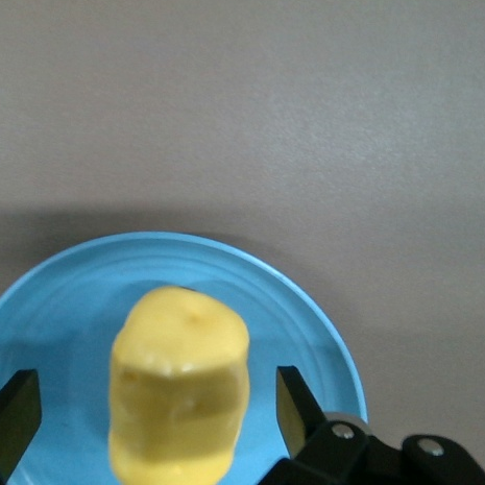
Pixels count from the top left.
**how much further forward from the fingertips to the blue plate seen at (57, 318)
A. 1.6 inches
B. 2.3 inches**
A

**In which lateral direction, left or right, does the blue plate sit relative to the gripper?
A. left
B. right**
A

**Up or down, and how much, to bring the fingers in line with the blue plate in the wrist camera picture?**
up: 0.6 inches

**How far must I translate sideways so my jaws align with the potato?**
right: 0.3 inches

